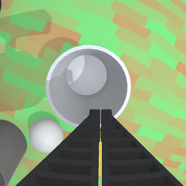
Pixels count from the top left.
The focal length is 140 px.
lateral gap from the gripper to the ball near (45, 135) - 76 mm left.
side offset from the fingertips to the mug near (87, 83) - 21 mm left.
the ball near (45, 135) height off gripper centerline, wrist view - 71 mm down.
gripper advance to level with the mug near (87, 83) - 119 mm.
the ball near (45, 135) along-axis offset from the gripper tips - 52 mm.
